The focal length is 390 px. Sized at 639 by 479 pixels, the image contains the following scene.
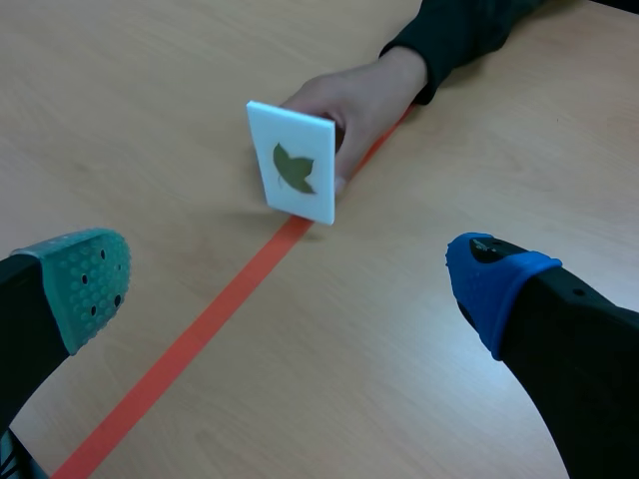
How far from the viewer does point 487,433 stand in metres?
0.254

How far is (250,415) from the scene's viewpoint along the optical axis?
0.882 feet

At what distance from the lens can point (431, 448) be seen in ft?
0.826

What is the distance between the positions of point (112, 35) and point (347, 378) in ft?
1.681

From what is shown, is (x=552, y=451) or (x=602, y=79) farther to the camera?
(x=602, y=79)

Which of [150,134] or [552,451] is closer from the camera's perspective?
[552,451]

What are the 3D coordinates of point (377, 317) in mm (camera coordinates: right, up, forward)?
(40, -61, 297)

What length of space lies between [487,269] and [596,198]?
314mm

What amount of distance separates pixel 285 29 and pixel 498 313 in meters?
0.486

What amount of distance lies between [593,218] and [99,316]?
0.366m

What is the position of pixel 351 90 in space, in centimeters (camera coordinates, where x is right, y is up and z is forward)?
(2.1, 11.6, 30.8)

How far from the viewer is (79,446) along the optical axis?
26.5 cm

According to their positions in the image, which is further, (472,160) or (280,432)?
(472,160)

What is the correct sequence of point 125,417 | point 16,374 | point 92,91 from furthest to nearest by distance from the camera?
1. point 92,91
2. point 125,417
3. point 16,374

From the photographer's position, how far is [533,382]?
0.275 feet

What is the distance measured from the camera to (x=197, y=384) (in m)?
0.281

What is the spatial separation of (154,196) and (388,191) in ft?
0.718

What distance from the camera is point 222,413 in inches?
10.66

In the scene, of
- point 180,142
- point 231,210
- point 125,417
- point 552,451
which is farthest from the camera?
point 180,142

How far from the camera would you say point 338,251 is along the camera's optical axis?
326 millimetres

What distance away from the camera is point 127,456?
261 millimetres

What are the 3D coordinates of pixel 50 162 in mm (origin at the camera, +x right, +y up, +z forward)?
(-282, 77, 394)
